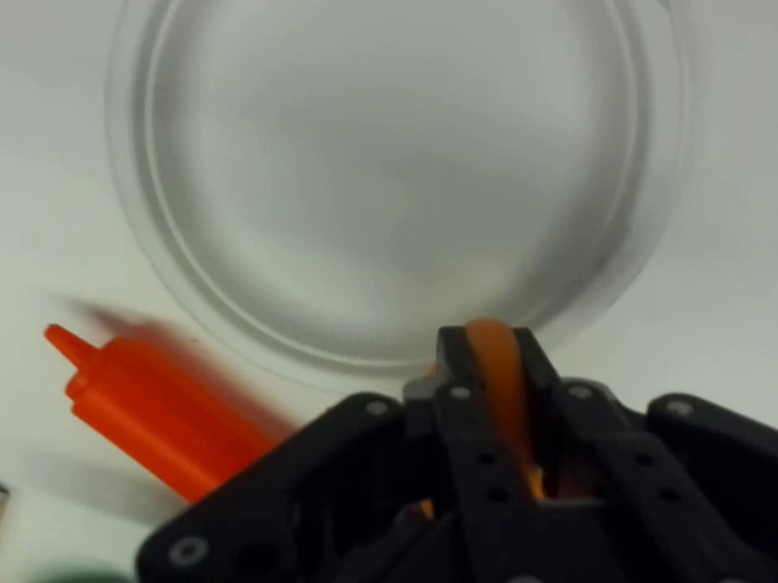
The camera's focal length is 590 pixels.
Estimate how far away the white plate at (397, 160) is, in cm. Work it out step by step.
True span ≈ 19.0 cm
Opposite edges: (120, 193), (676, 193)
Span in the image = 676 − 120 = 556 px
Depth = focal length × true span / span in the image = 590 × 19.0 / 556 = 20.2 cm
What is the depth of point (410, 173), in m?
0.203
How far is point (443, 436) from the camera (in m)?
0.107
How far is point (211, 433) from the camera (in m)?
0.220
